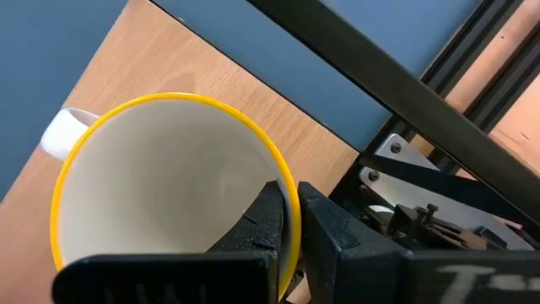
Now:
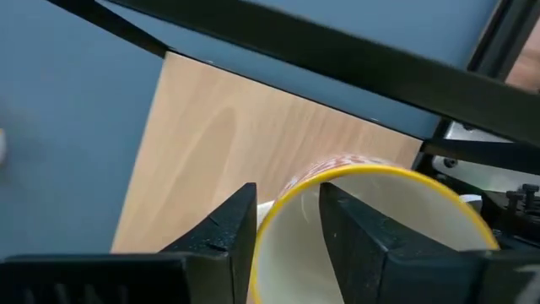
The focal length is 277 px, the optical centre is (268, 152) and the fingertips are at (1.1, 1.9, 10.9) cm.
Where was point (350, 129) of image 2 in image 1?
[302, 126]
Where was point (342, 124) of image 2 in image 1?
[296, 120]
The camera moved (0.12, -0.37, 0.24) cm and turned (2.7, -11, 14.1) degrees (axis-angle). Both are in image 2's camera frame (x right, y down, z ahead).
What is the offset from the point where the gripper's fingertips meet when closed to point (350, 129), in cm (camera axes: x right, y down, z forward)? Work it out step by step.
In image 1: (302, 126)
Lens distortion: small
Corrected for the turn = (302, 126) rotated by (-2.7, 11, -14.1) degrees = (351, 124)
Parallax in y = 124 - 129 = -5 px, too small to triangulate
Depth by eye ≈ 19.0 cm
Right of the camera = (x - centre x) · depth / focal length = (350 - 268) · 19.0 / 277 = 5.6 cm
Down from the camera = (y - centre y) · depth / focal length = (129 - 152) · 19.0 / 277 = -1.6 cm
From the fingertips = (right, down, depth) - fingertips = (5.6, -1.6, 19.0) - (1.1, 1.9, 10.9) = (4.5, -3.5, 8.1) cm
Would the fingertips close on that exact spot? no
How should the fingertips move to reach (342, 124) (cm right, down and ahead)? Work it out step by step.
In image 1: (296, 120)
Lens distortion: small
Corrected for the turn = (296, 120) rotated by (-2.7, 11, -14.1) degrees = (343, 119)
Parallax in y = 119 - 124 = -5 px, too small to triangulate
Depth by eye ≈ 19.0 cm
Right of the camera = (x - centre x) · depth / focal length = (342 - 268) · 19.0 / 277 = 5.1 cm
Down from the camera = (y - centre y) · depth / focal length = (124 - 152) · 19.0 / 277 = -1.9 cm
From the fingertips = (right, down, depth) - fingertips = (5.1, -1.9, 19.0) - (1.1, 1.9, 10.9) = (4.0, -3.8, 8.1) cm
Would the fingertips close on that exact spot? no
